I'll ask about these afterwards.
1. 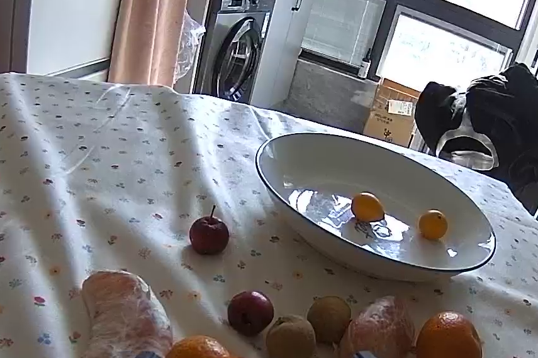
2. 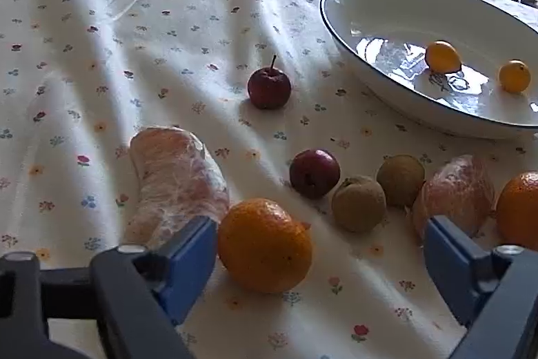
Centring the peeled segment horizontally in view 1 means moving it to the left.
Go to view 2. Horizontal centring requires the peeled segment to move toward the left.
